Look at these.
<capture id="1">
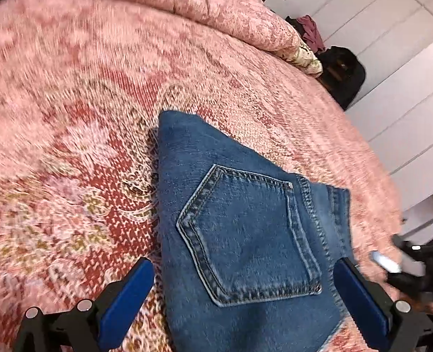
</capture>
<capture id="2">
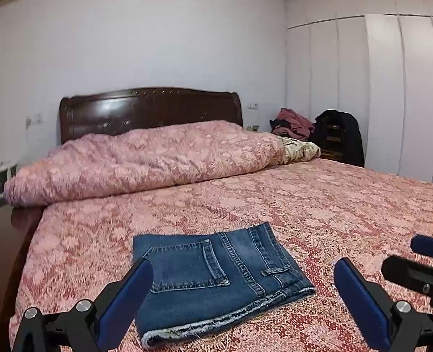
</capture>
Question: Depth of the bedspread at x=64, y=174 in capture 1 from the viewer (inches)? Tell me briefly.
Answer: The camera is 5.2 inches from the bedspread at x=64, y=174 in capture 1.

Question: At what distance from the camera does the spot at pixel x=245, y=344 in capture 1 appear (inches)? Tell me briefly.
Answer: About 4.3 inches from the camera.

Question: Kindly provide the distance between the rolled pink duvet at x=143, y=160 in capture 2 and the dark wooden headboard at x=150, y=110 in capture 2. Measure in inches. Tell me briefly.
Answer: That's roughly 42.7 inches.

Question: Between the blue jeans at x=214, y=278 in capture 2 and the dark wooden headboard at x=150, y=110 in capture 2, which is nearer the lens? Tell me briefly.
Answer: It looks like the blue jeans is nearer.

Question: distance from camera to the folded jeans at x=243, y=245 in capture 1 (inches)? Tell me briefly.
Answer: 6.1 inches, roughly.

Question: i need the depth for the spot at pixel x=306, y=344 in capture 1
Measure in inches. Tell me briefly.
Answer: The camera is 4.8 inches from the spot at pixel x=306, y=344 in capture 1.

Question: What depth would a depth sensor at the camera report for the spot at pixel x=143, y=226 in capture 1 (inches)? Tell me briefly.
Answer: 5.8 inches or so.

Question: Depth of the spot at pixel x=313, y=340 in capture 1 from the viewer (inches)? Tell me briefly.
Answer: 5.1 inches, roughly.

